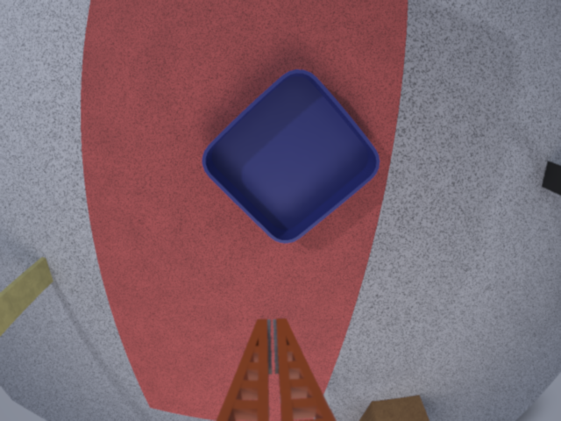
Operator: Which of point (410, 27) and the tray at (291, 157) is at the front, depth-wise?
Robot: The nearer one is the tray at (291, 157).
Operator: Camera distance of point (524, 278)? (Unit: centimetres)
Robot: I'd estimate 140.1 centimetres.
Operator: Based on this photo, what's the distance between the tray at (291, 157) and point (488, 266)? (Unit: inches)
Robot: That's roughly 63.9 inches.
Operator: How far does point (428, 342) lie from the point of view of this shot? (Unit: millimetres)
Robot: It's roughly 1554 millimetres from the lens.
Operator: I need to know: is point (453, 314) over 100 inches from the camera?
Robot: no
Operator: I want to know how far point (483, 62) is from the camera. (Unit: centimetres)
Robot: Estimated at 94.8 centimetres.
